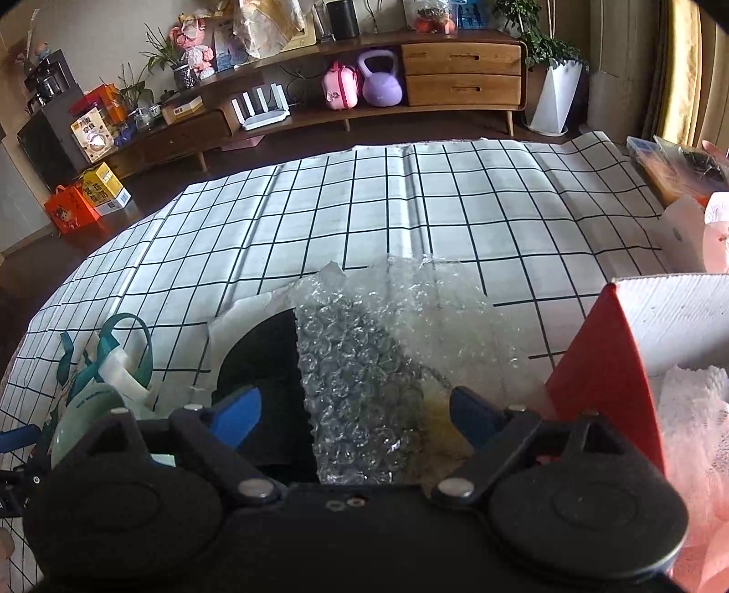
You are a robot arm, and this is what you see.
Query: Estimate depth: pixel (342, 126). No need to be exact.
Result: Approx. 149cm.
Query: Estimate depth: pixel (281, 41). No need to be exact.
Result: Approx. 117cm.
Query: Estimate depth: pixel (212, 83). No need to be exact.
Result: Approx. 121cm.
